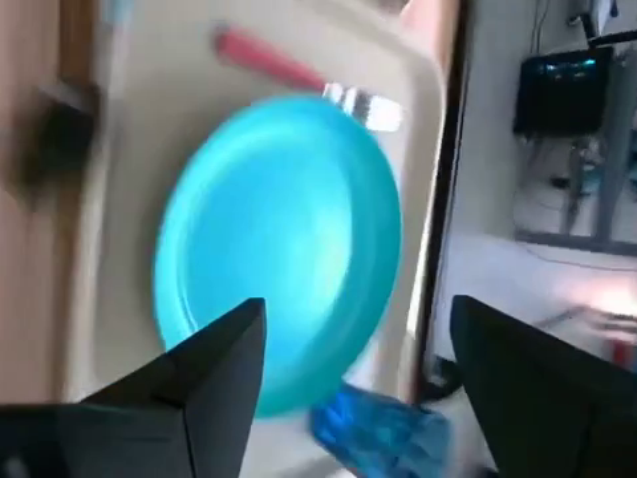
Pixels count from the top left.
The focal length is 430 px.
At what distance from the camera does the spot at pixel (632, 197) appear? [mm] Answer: 2424 millimeters.
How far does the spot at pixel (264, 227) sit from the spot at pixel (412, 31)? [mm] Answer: 264 millimeters.
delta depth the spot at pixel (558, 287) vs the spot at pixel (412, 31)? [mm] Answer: 2930 millimeters.
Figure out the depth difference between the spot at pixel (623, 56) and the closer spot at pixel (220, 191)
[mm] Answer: 1991 millimeters.
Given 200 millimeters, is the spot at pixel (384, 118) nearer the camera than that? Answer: No.
